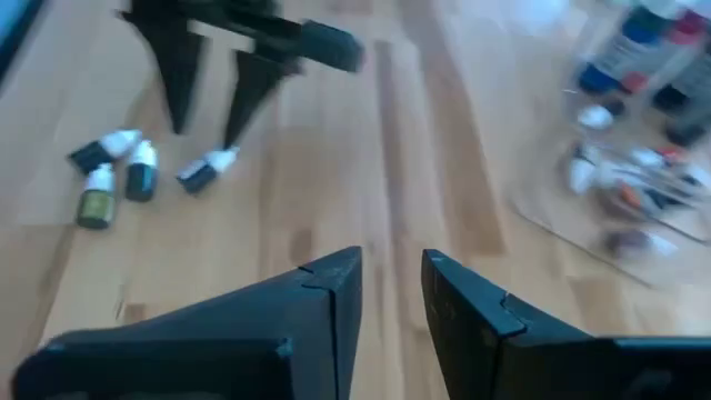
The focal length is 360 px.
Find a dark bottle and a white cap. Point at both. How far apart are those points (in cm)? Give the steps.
Dark bottle: at (141, 179), depth ≈ 25.5 cm
White cap: at (119, 140), depth ≈ 27.1 cm
Offset across the image ≈ 4.1 cm
Depth offset = 27.1 - 25.5 = 1.6 cm
Distance = √(offset across the image² + depth offset²) = √(4.1² + 1.6²) = 4.4 cm
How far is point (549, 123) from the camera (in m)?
0.336
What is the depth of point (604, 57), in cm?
32.3
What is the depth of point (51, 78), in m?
0.307
